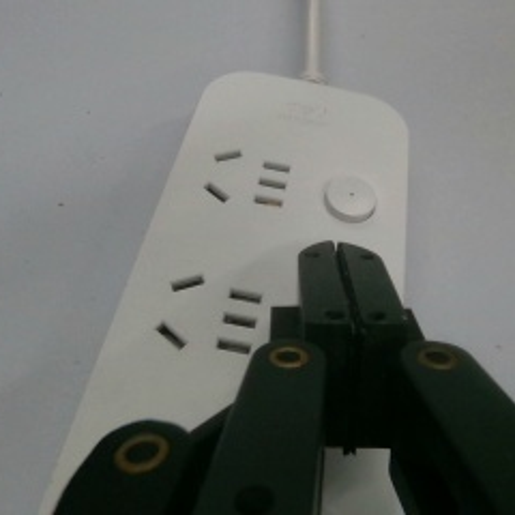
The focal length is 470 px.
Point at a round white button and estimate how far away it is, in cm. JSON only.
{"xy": [348, 192], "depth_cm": 13.0}
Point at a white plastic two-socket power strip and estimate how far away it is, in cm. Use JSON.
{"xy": [288, 179], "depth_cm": 13.2}
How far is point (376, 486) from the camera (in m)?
0.086
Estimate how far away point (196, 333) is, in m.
0.106
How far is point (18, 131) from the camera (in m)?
0.169
